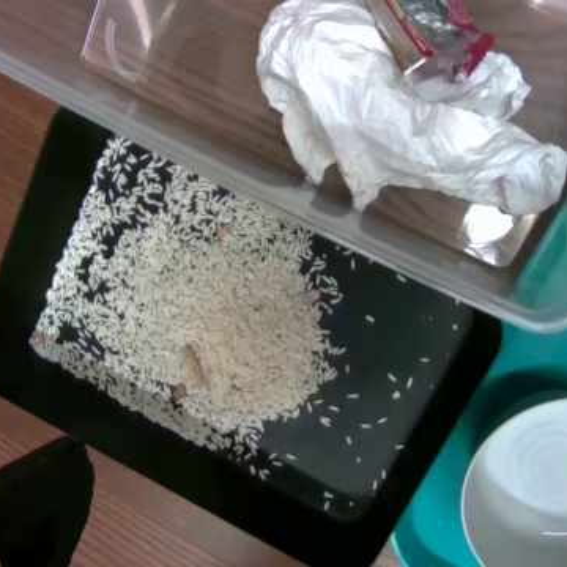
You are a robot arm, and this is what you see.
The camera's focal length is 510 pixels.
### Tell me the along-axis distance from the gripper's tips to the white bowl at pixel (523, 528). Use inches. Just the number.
5.6

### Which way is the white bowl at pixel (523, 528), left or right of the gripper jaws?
right

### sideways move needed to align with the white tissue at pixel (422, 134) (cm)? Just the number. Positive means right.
3.9

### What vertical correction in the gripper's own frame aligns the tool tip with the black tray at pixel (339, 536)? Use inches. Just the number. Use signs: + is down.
8.4

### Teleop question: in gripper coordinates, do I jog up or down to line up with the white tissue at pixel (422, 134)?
up

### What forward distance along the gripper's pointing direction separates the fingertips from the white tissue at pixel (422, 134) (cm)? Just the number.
17.7

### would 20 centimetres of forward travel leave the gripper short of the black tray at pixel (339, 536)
No

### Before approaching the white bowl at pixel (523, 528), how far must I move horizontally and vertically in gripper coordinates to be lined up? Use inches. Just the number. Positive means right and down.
4.4, 7.8

